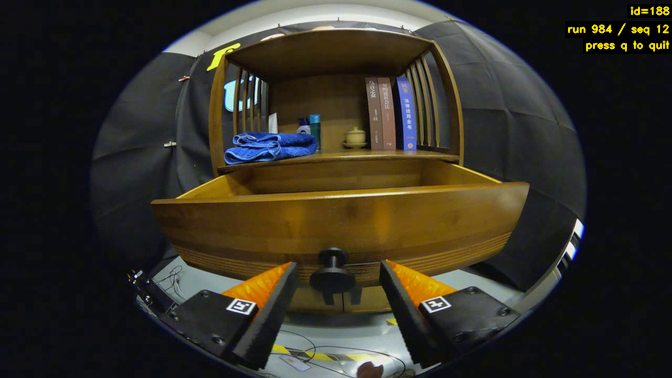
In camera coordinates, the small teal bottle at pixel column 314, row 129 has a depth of 530 mm.
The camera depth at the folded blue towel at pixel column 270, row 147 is 319 mm.
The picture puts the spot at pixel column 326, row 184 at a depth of 418 mm.
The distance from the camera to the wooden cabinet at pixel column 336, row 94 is 547 mm.
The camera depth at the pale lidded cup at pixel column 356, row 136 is 524 mm.
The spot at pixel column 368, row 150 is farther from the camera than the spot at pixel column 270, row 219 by 295 mm.
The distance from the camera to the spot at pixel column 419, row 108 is 421 mm.
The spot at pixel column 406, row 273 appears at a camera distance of 115 mm.
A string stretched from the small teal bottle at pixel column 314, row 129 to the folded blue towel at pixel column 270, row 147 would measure 262 mm.
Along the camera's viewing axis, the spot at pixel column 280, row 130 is 606 mm out.
